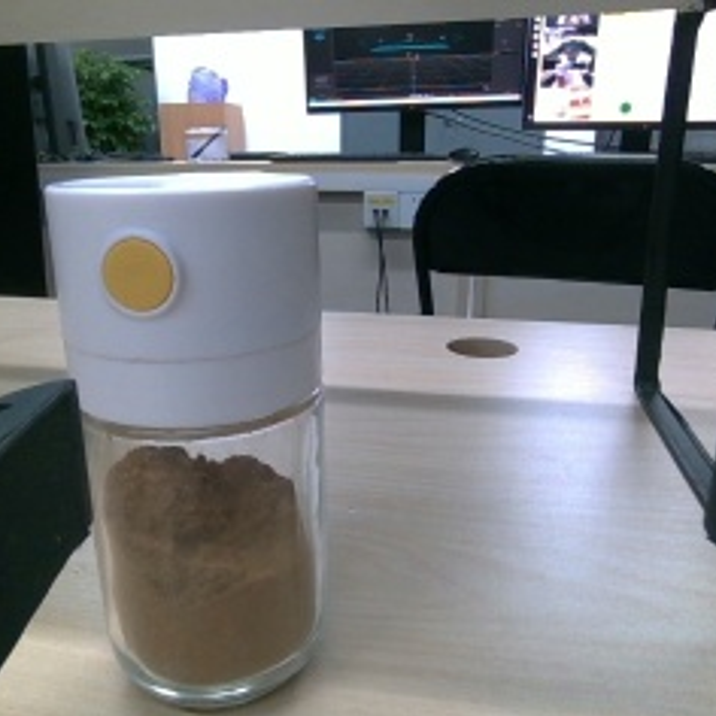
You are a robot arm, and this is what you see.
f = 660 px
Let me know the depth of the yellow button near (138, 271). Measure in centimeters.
12.5 cm

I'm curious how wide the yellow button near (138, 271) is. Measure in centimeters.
1.4 cm

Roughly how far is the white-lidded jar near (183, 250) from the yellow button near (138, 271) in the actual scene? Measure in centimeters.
1.0 cm

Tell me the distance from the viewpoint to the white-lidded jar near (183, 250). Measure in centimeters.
12.5 cm

